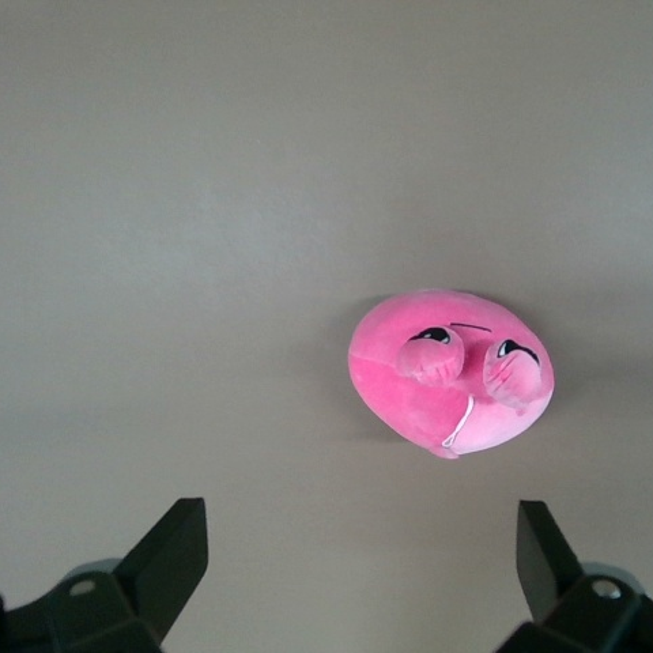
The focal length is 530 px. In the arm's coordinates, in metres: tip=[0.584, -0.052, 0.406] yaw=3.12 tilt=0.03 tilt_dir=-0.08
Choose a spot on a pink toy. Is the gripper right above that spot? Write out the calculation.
Pink toy: pixel (446, 366)
Where the gripper would land: (393, 376)
Offset right in the picture: about 0.041 m
Offset up in the picture: about 0.019 m
Picture right, in the arm's axes = (cos(yaw), sin(yaw)) = (cos(3.12), sin(3.12)) = (-1.000, 0.022)
Picture up, in the arm's axes = (-sin(yaw), cos(yaw)) = (-0.022, -1.000)
Move = offset right * picture right + offset up * picture up = 0.041 * (-1.000, 0.022) + 0.019 * (-0.022, -1.000) = (-0.041, -0.018) m
Target = tip + move = (0.584, -0.052) + (-0.041, -0.018) = (0.543, -0.070) m
Distance to move = sqrt((-0.041)^2 + (-0.018)^2) = 0.045 m
Lined up (within 0.02 m)? 0.045 >= 0.02, so no
